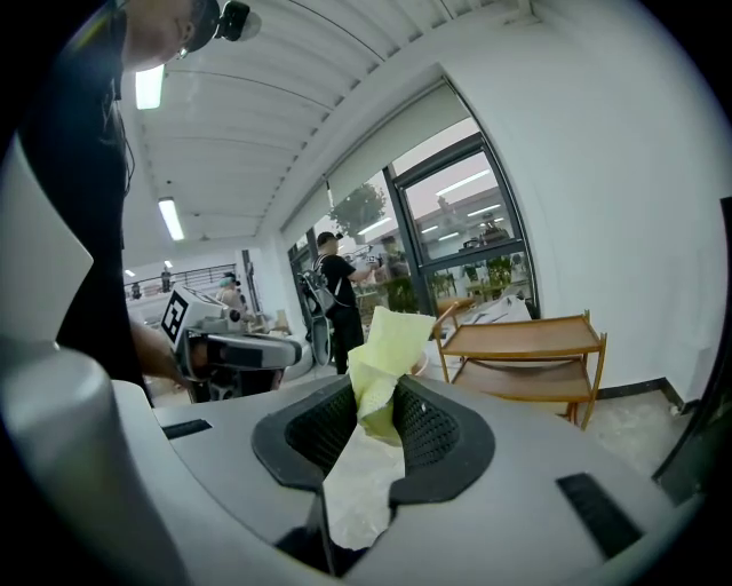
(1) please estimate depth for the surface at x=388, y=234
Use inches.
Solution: 66.9 inches.
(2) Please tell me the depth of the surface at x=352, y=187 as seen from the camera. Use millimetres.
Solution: 1731 millimetres.
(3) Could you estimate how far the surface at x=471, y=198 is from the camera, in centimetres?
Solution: 111.9 centimetres.
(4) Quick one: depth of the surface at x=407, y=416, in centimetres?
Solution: 8.1 centimetres.
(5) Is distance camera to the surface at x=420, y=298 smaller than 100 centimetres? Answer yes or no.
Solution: No.
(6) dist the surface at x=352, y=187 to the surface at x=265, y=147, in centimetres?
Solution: 117.4 centimetres.
